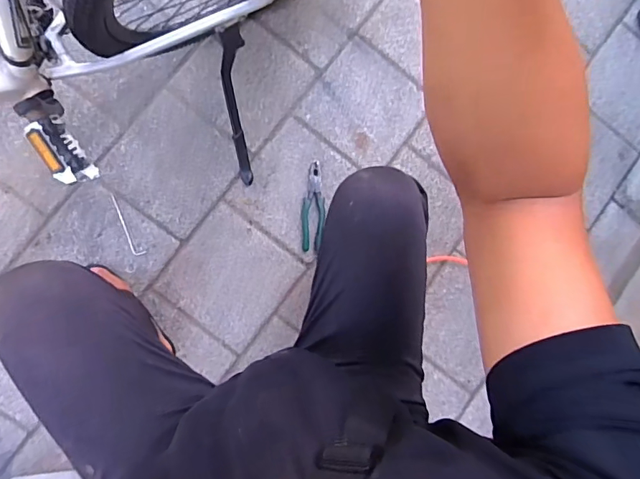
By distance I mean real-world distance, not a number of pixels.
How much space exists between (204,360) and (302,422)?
0.719 m

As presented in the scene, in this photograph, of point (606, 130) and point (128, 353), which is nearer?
point (128, 353)

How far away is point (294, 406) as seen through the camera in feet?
1.191

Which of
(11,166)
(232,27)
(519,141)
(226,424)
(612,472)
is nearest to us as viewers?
(612,472)

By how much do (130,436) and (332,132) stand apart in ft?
2.478

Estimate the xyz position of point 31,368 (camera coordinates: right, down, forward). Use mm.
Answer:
(-312, 140, 490)

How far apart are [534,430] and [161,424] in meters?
0.443

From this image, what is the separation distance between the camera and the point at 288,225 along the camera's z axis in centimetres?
103.1

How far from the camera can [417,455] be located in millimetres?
262

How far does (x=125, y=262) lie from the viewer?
0.977 metres

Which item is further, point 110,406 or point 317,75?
point 317,75

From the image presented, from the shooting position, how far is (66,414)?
1.637 ft

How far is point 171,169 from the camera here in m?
1.001

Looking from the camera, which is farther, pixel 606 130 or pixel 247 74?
pixel 606 130

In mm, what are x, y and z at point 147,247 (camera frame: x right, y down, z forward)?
(-377, 16, 986)

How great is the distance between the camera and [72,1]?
558 millimetres

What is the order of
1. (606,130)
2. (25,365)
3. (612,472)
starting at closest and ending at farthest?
(612,472) < (25,365) < (606,130)

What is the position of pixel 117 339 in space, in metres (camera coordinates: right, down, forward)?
(-0.235, 0.116, 0.525)

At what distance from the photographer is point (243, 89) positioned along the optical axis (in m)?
1.019

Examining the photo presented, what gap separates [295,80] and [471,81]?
32.94 inches

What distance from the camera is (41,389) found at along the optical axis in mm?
493

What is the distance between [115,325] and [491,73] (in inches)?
18.87

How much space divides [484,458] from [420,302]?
0.364 meters
